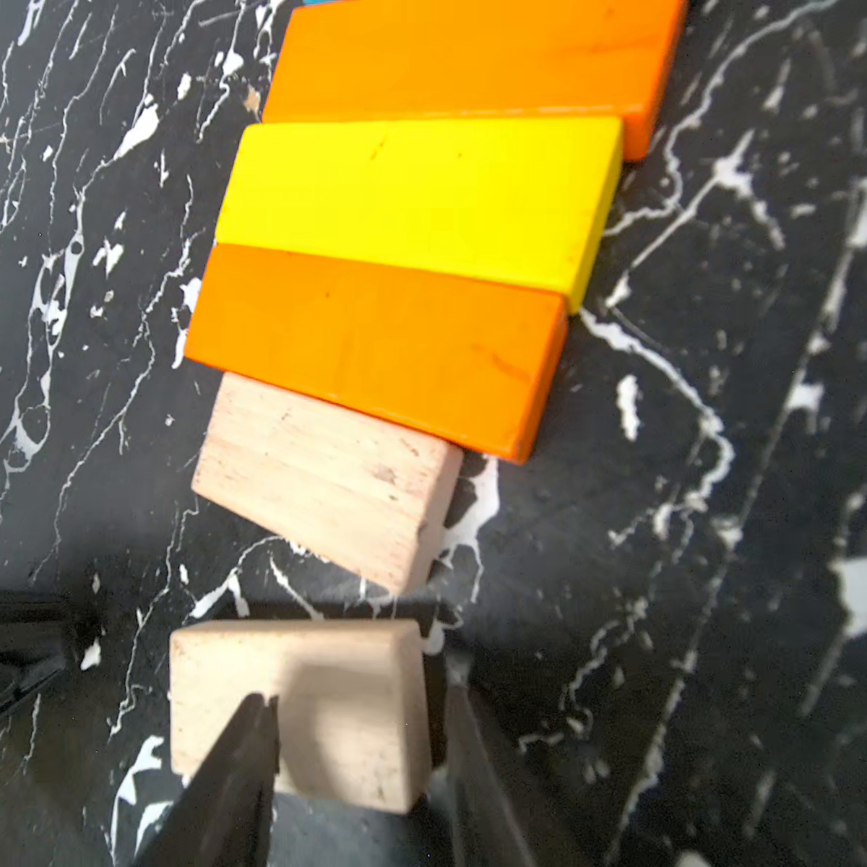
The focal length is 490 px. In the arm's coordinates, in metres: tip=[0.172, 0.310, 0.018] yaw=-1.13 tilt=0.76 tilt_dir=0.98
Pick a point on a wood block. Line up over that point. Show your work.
Wood block: at (343, 670)
Where the gripper would land: (367, 716)
Gap right in the image: about -0.001 m
Gap up in the image: about 0.009 m
Image right, in the arm's axes = (cos(yaw), sin(yaw)) = (cos(-1.13), sin(-1.13)) = (0.427, -0.904)
Image up, in the arm's axes = (-sin(yaw), cos(yaw)) = (0.904, 0.427)
Move = gap right * image right + gap up * image up = -0.001 * (0.427, -0.904) + 0.009 * (0.904, 0.427) = (0.008, 0.005) m
Target = tip + move = (0.172, 0.310) + (0.008, 0.005) = (0.180, 0.315) m
Distance to move = sqrt(0.008^2 + 0.005^2) = 0.009 m
Lined up to begin with (within 0.02 m)? 0.009 < 0.02, so yes
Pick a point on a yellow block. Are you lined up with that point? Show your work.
Yellow block: at (482, 200)
Where the gripper would land: (367, 716)
Gap right in the image: about 0.028 m
Gap up in the image: about 0.090 m
Image right, in the arm's axes = (cos(yaw), sin(yaw)) = (cos(-1.13), sin(-1.13)) = (0.427, -0.904)
Image up, in the arm's axes = (-sin(yaw), cos(yaw)) = (0.904, 0.427)
Move = gap right * image right + gap up * image up = 0.028 * (0.427, -0.904) + 0.090 * (0.904, 0.427) = (0.093, 0.013) m
Target = tip + move = (0.172, 0.310) + (0.093, 0.013) = (0.265, 0.323) m
Distance to move = sqrt(0.093^2 + 0.013^2) = 0.094 m
Lined up (within 0.02 m)? 0.094 >= 0.02, so no
